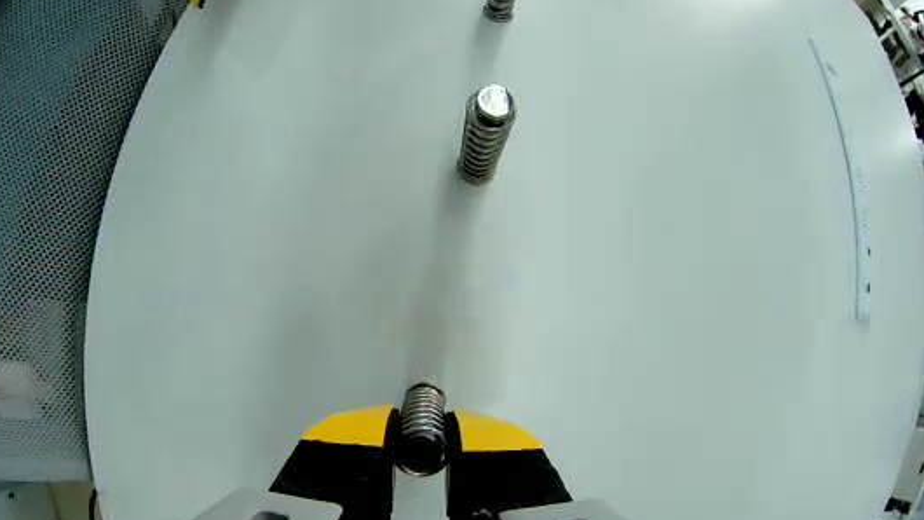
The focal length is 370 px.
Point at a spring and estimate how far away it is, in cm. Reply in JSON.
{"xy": [490, 110], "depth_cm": 10.4}
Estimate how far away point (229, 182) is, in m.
0.17
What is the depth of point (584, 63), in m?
0.17
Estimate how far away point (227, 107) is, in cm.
17.6
